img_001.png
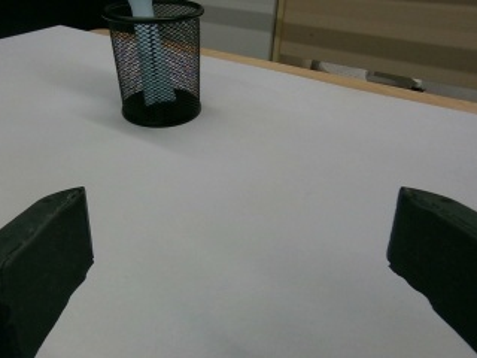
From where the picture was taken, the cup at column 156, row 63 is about 273 millimeters away.
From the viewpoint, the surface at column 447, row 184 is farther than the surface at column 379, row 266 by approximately 67 millimeters.
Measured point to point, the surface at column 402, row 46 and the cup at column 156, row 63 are 1283 millimeters apart.
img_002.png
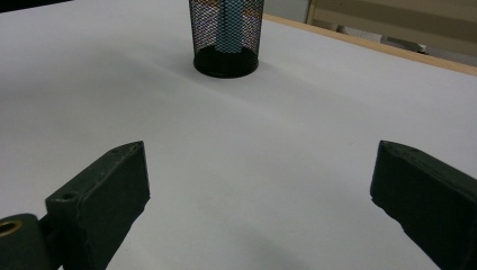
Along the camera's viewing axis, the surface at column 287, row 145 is 209 millimeters out.
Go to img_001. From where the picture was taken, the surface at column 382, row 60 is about 1340 millimeters away.
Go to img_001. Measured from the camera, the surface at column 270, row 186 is 246 millimeters away.
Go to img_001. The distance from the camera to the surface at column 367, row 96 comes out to 390 millimeters.
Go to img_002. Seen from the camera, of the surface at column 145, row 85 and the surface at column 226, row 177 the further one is the surface at column 145, row 85.
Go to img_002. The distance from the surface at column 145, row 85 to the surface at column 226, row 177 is 155 millimeters.
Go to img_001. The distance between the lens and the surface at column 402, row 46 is 1277 millimeters.
